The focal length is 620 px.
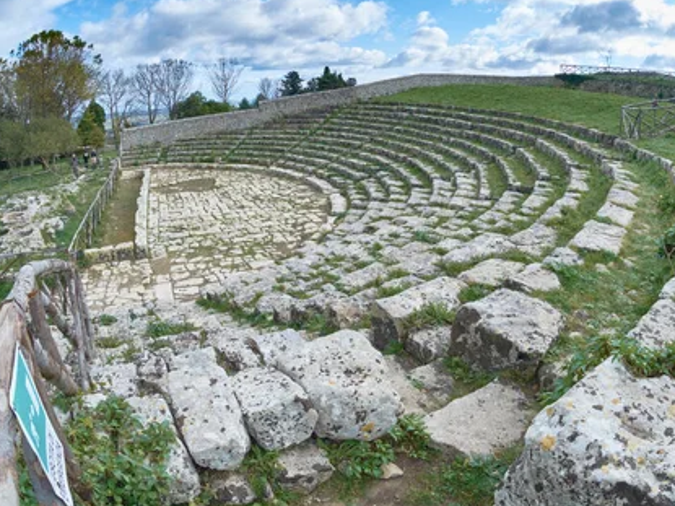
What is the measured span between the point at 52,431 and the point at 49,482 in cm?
23

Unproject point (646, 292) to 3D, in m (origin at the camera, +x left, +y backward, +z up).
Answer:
(-3.07, -6.00, -0.39)

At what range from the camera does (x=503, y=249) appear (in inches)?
320

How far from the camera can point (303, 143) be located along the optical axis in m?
26.0

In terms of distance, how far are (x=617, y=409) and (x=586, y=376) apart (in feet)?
0.98

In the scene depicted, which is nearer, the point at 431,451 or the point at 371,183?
the point at 431,451

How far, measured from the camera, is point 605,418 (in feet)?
9.58

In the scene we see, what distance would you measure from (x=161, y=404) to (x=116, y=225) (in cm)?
1485

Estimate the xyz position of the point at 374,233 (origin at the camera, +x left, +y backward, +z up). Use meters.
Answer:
(-0.76, -12.48, 0.39)

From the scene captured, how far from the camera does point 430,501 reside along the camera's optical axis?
3.67 m

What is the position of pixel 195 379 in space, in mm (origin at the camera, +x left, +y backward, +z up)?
(923, -4199, -831)

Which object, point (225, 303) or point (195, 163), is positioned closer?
point (225, 303)

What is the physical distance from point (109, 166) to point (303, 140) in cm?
842

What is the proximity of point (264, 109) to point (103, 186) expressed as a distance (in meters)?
12.0

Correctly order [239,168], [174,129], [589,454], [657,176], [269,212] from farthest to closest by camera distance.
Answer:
1. [174,129]
2. [239,168]
3. [269,212]
4. [657,176]
5. [589,454]

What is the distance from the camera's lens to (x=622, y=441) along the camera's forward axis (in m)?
2.80

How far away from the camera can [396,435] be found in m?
4.08

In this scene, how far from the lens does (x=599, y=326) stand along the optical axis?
516 centimetres

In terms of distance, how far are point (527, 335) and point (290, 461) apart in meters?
1.96

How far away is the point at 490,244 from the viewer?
27.5 ft

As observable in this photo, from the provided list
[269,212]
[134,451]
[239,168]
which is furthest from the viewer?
[239,168]

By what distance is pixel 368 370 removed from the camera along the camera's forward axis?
4.26 metres
